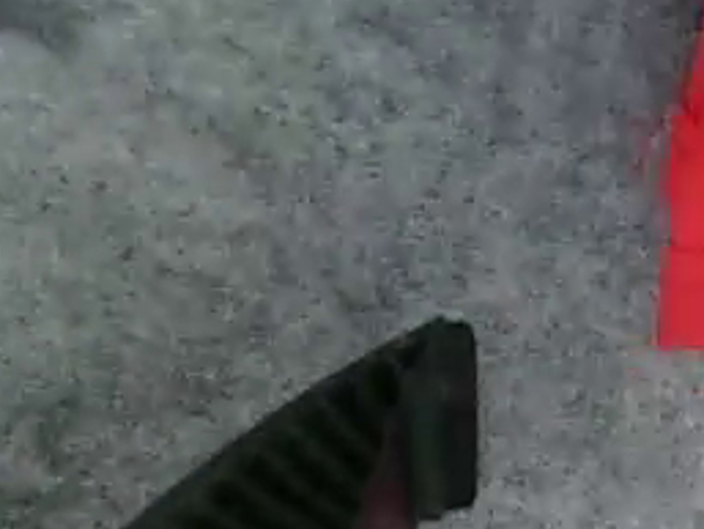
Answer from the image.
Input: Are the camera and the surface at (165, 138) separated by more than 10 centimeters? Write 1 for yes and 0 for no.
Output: 1
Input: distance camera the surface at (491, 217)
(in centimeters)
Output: approx. 19.0 centimeters
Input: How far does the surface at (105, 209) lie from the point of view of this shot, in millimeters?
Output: approx. 195 millimeters
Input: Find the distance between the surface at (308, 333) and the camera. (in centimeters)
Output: approx. 20.2 centimeters
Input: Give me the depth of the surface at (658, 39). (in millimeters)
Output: approx. 175 millimeters
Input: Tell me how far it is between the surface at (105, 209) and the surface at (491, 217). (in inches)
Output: approx. 2.3 inches
